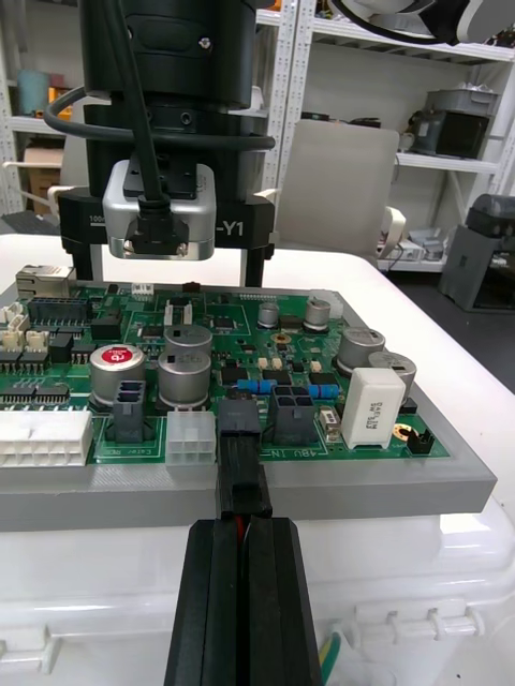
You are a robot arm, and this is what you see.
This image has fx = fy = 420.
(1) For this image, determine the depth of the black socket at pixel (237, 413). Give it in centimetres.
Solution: Somewhere near 12.3 centimetres.
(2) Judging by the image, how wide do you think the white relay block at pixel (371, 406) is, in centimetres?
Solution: Maybe 1.6 centimetres.
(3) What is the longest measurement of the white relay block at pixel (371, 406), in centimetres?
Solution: Estimated 2.4 centimetres.
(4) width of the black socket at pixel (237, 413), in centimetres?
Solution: Just about 1.2 centimetres.
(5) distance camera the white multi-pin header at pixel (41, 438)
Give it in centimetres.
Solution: Somewhere near 11.1 centimetres.
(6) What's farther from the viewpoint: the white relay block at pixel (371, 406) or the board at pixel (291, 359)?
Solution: Farther: the board
